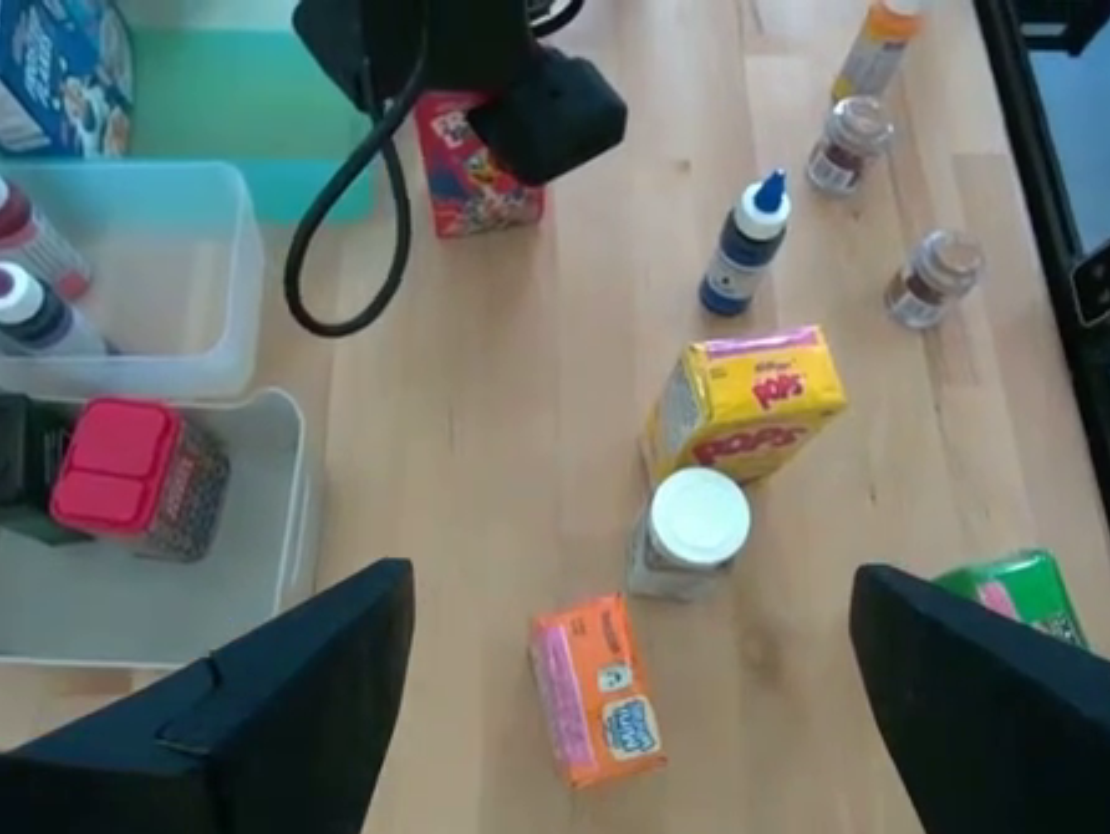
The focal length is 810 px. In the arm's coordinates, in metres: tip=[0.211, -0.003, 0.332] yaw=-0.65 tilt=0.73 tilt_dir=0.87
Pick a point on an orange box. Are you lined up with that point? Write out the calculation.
Orange box: pixel (583, 646)
Spot straight below the gripper: (555, 718)
Offset right in the picture ≈ 0.011 m
Offset up in the picture ≈ 0.027 m
Picture right, in the arm's axes = (cos(yaw), sin(yaw)) = (cos(-0.65), sin(-0.65)) = (0.796, -0.605)
Picture up, in the arm's axes = (-sin(yaw), cos(yaw)) = (0.605, 0.796)
Move = offset right × picture right + offset up × picture up = 0.011 × (0.796, -0.605) + 0.027 × (0.605, 0.796) = (0.025, 0.015) m
New position = tip + move = (0.211, -0.003) + (0.025, 0.015) = (0.236, 0.012) m
Length of the move = √(0.025² + 0.015²) = 0.029 m
Lined up (within 0.02 m)? 0.029 ≥ 0.02, so no
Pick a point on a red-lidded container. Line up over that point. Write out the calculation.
Red-lidded container: pixel (140, 486)
Spot straight below the gripper: (555, 718)
Offset right in the picture ≈ -0.195 m
Offset up in the picture ≈ 0.107 m
Picture right, in the arm's axes = (cos(yaw), sin(yaw)) = (cos(-0.65), sin(-0.65)) = (0.796, -0.605)
Picture up, in the arm's axes = (-sin(yaw), cos(yaw)) = (0.605, 0.796)
Move = offset right × picture right + offset up × picture up = -0.195 × (0.796, -0.605) + 0.107 × (0.605, 0.796) = (-0.090, 0.203) m
New position = tip + move = (0.211, -0.003) + (-0.090, 0.203) = (0.121, 0.200) m
Length of the move = √((-0.090)² + 0.203²) = 0.222 m
Lined up already (within 0.02 m)? 0.222 ≥ 0.02, so no
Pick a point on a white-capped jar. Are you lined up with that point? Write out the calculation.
White-capped jar: pixel (688, 536)
Spot straight below the gripper: (555, 718)
Offset right in the picture ≈ 0.060 m
Offset up in the picture ≈ 0.078 m
Picture right, in the arm's axes = (cos(yaw), sin(yaw)) = (cos(-0.65), sin(-0.65)) = (0.796, -0.605)
Picture up, in the arm's axes = (-sin(yaw), cos(yaw)) = (0.605, 0.796)
Move = offset right × picture right + offset up × picture up = 0.060 × (0.796, -0.605) + 0.078 × (0.605, 0.796) = (0.095, 0.026) m
New position = tip + move = (0.211, -0.003) + (0.095, 0.026) = (0.306, 0.023) m
Length of the move = √(0.095² + 0.026²) = 0.098 m
Lined up (within 0.02 m)? 0.098 ≥ 0.02, so no
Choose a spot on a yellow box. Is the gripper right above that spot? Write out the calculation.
Yellow box: pixel (755, 394)
Spot straight below the gripper: (555, 718)
Offset right in the picture ≈ 0.090 m
Offset up in the picture ≈ 0.138 m
Picture right, in the arm's axes = (cos(yaw), sin(yaw)) = (cos(-0.65), sin(-0.65)) = (0.796, -0.605)
Picture up, in the arm's axes = (-sin(yaw), cos(yaw)) = (0.605, 0.796)
Move = offset right × picture right + offset up × picture up = 0.090 × (0.796, -0.605) + 0.138 × (0.605, 0.796) = (0.155, 0.055) m
New position = tip + move = (0.211, -0.003) + (0.155, 0.055) = (0.366, 0.052) m
Length of the move = √(0.155² + 0.055²) = 0.164 m
Lined up (within 0.02 m)? 0.164 ≥ 0.02, so no
